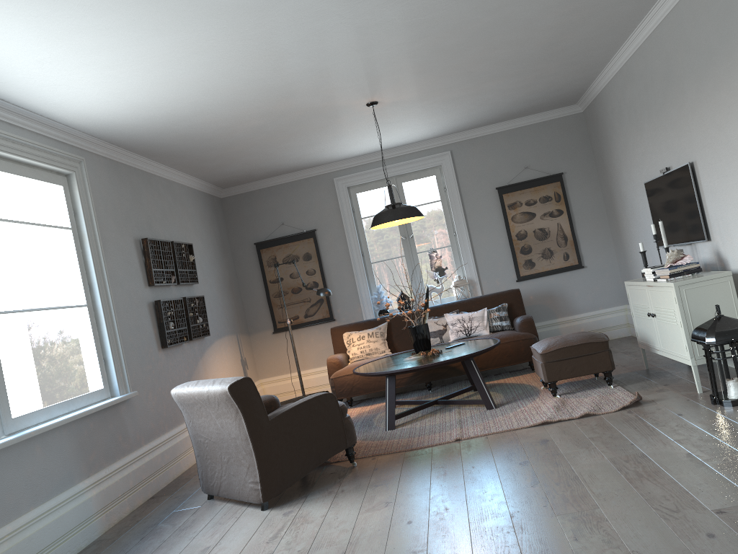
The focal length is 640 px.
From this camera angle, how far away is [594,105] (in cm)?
698

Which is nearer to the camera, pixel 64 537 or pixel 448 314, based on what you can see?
pixel 64 537

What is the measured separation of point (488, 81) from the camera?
5.72m

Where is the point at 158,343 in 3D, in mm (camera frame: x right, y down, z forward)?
(-1784, 599, 5409)

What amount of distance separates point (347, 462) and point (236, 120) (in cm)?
286

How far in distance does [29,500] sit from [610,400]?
3.73 m

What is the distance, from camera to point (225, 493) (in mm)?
4029

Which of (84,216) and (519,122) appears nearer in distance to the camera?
(84,216)

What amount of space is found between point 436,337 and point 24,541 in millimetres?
4313

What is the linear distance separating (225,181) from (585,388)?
15.1 ft

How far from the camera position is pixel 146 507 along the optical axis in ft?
14.5

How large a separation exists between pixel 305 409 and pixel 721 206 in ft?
10.5

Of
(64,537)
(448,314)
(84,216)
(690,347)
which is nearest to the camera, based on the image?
(64,537)

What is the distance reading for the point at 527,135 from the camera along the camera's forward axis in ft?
24.7

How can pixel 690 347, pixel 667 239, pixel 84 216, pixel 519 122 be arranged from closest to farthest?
1. pixel 690 347
2. pixel 84 216
3. pixel 667 239
4. pixel 519 122

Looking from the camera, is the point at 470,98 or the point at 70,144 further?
the point at 470,98

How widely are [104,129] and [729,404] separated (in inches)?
183

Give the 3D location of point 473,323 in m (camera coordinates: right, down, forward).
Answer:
(1.09, 0.53, 6.64)

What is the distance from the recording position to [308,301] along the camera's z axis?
25.5ft

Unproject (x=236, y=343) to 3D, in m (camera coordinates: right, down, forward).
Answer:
(-1.52, 0.81, 7.33)

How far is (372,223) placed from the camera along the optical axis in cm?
550

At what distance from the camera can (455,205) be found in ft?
24.9

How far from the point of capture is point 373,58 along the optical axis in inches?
178
